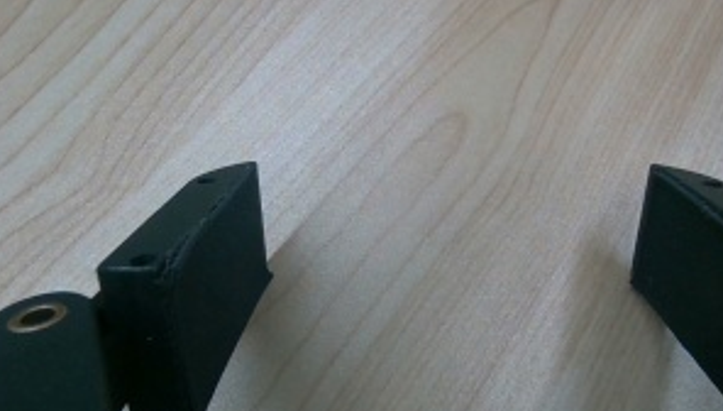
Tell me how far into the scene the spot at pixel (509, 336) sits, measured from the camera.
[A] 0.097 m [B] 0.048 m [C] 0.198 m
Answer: A
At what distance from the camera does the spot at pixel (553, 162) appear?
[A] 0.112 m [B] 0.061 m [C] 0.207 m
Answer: A
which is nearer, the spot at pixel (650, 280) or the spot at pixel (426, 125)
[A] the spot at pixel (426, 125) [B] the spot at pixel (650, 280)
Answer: B
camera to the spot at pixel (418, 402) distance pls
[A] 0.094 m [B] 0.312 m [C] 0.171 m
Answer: A
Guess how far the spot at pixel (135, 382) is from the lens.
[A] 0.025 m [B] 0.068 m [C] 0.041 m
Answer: B
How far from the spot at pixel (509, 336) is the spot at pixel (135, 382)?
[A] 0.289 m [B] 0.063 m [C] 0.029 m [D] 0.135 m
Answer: B
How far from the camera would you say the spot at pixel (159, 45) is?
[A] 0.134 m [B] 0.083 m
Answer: A
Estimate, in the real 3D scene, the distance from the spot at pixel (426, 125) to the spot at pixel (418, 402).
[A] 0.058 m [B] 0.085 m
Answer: A
